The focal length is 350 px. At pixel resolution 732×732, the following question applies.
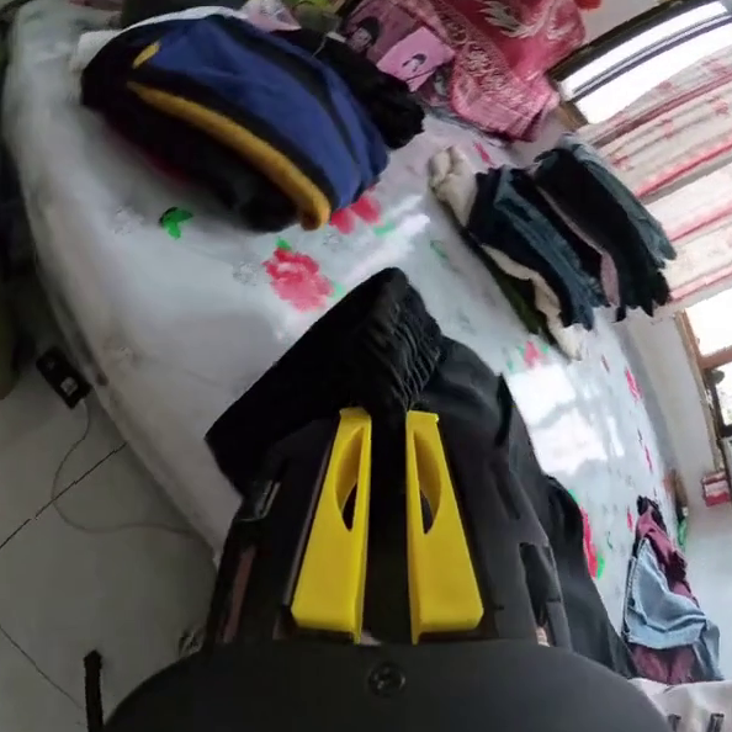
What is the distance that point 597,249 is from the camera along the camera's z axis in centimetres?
58.4

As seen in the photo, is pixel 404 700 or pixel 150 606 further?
pixel 150 606

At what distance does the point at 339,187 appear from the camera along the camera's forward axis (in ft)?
1.02

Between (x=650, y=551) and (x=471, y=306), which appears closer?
(x=471, y=306)

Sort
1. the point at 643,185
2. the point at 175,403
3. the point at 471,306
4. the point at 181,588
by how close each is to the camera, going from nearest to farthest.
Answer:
the point at 175,403 < the point at 471,306 < the point at 181,588 < the point at 643,185

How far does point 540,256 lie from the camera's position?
0.63m

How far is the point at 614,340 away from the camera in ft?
4.97

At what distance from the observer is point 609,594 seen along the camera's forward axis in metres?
0.57

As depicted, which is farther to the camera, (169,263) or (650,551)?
(650,551)

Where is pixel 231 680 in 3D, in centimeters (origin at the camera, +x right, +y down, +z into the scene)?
(-2.4, 5.1, 4.0)

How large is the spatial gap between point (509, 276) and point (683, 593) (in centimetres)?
123.0

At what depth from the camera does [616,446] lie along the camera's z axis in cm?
91.8

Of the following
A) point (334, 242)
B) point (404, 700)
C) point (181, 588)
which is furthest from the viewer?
point (181, 588)

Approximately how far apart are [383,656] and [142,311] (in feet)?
0.93

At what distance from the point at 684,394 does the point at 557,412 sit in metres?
1.83

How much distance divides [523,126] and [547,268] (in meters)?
1.30

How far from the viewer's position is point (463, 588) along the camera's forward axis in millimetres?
60

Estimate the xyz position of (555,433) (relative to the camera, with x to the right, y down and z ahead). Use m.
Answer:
(0.377, 0.127, 0.619)

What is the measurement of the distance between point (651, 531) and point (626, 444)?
34.1cm

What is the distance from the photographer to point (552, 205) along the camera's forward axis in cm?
58.1

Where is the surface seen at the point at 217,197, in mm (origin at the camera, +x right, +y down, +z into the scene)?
(-149, -170, 315)

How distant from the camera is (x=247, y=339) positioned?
28.4 cm

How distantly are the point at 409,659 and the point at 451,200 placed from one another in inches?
28.62
